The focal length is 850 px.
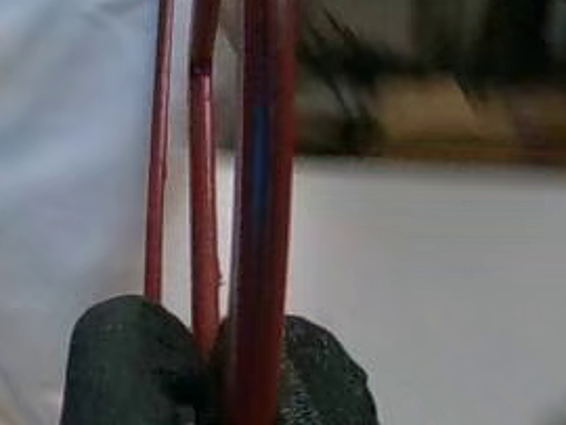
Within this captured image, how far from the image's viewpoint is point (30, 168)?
268 mm

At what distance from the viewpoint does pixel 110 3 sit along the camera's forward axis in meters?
0.253

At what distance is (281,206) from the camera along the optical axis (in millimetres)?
65

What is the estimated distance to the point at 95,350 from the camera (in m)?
0.077

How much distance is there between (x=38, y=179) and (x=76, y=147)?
1.7cm

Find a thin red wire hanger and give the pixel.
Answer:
(206, 42)

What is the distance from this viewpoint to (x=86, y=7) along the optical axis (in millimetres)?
254

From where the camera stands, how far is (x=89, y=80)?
0.260 meters

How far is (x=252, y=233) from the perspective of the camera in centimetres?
6.5

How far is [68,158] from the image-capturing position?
0.870ft

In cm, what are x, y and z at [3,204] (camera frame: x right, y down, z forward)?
(-9.2, -0.3, 27.1)

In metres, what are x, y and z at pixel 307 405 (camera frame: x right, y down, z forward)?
(0.002, 0.016, 0.072)
